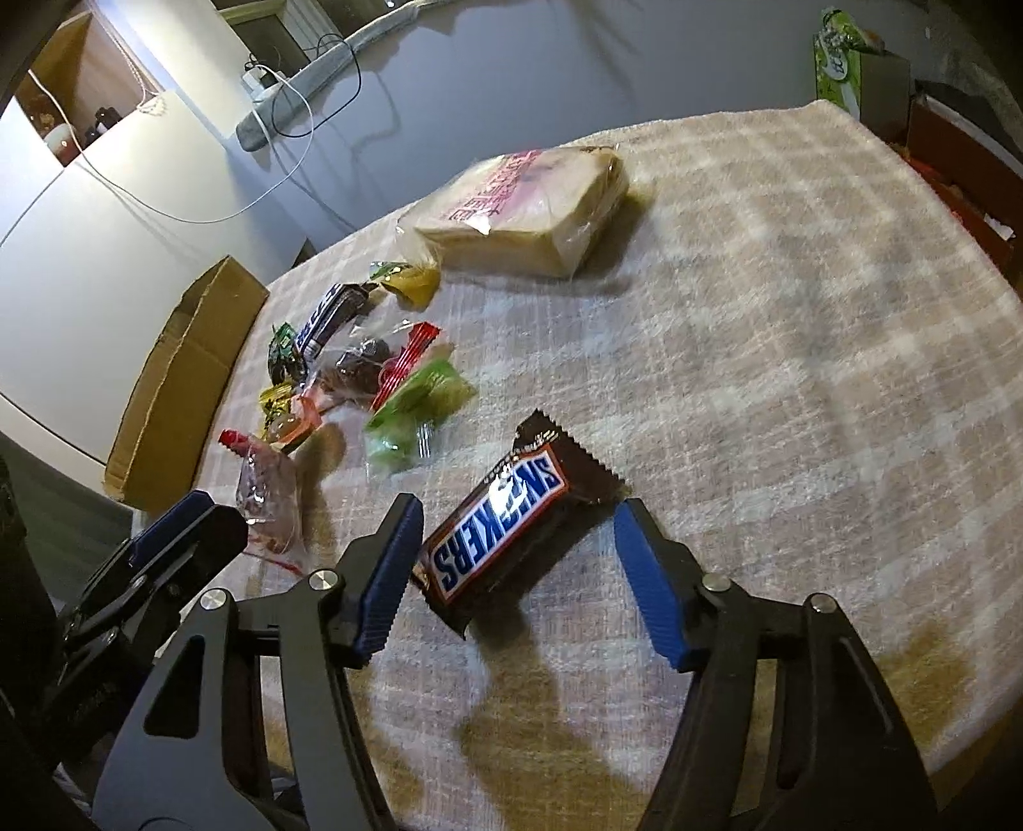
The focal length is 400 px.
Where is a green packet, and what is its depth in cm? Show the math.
Pixel: (399, 431)
Endpoints: (390, 396), (431, 433)
Size in pixels = √((431 - 390)² + (433 - 396)²) = 55 px
Actual size ≈ 2.5 cm
Depth = focal length · actual size / size in pixels = 400 · 2.5 / 55 = 18.2 cm
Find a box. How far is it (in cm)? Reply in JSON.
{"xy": [179, 388], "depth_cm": 24.3}
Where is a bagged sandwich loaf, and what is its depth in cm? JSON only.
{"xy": [531, 211], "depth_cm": 16.8}
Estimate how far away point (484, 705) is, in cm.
10.6
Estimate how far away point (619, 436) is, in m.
0.137
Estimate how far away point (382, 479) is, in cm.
17.1
